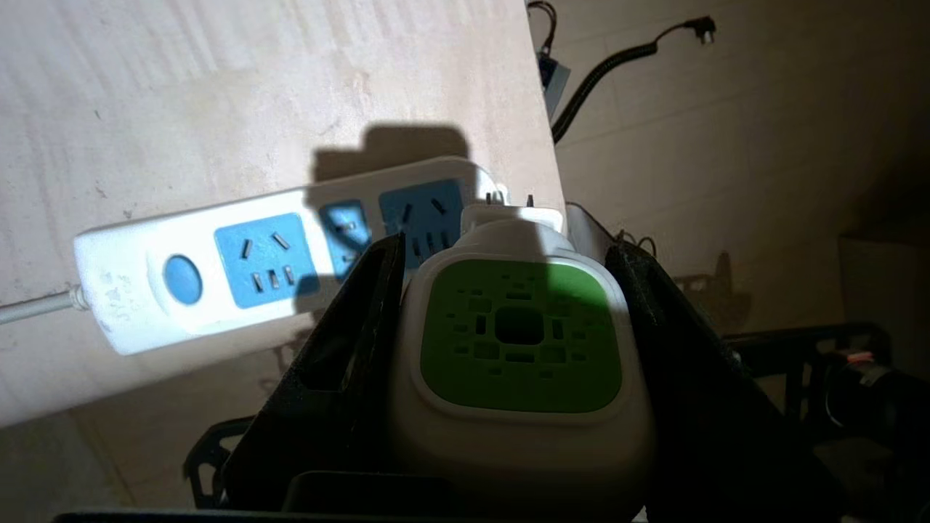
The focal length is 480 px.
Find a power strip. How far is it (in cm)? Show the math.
Position in the image: (198, 273)
Endpoints: (284, 192), (309, 311)
Size in the image = sqrt((309 - 284)^2 + (311 - 192)^2) = 122 px
Real size: about 5.1 cm
Distance = focal length * real size / size in the image = 480 * 5.1 / 122 = 20.1 cm
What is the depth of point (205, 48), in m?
0.207
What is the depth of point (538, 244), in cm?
11.0
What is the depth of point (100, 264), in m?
0.185
